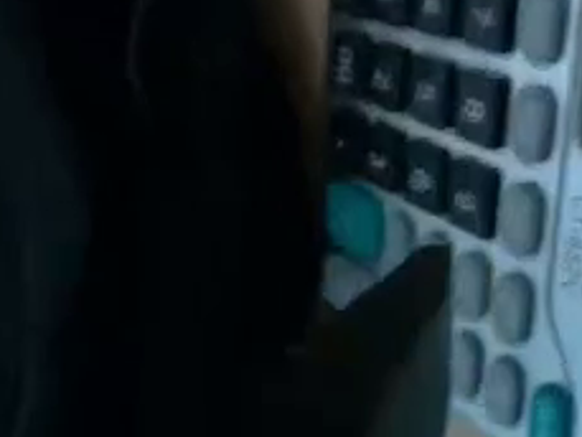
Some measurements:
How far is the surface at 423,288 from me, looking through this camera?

91 mm.

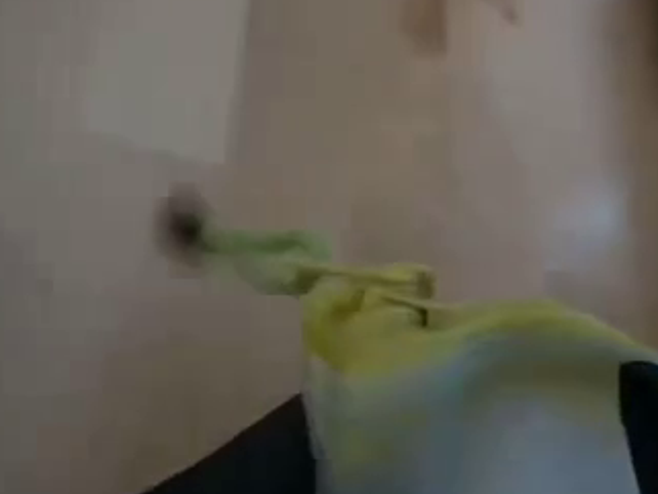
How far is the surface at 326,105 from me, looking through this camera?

240 mm.

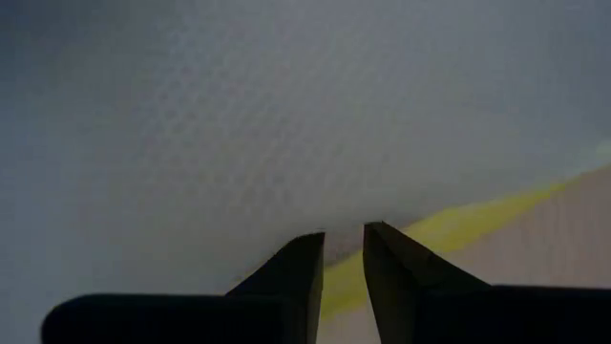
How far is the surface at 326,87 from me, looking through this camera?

141 mm.

